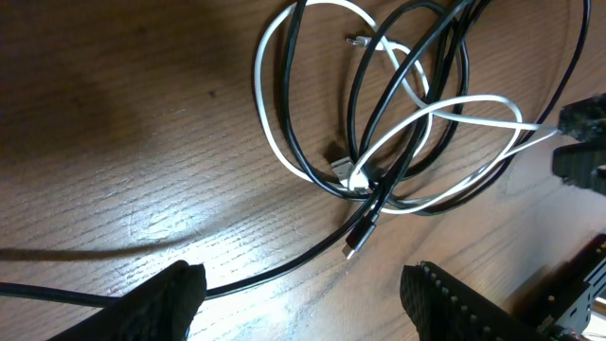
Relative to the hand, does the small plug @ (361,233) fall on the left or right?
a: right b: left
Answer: a
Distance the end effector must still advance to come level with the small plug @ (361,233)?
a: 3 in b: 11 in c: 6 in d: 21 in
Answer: a
